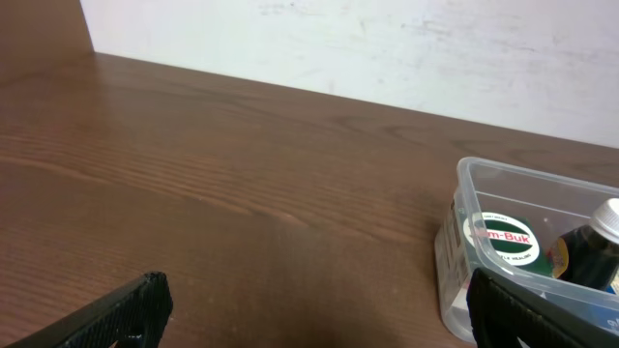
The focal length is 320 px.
**Question:** Estimate the left/right move needed to align the gripper with the container at pixel (551,201).
**Answer:** Right 22.5 cm.

**Question:** How far away along the pointing direction is the container at pixel (551,201) from the gripper fingertips?
**Answer:** Around 18.0 cm.

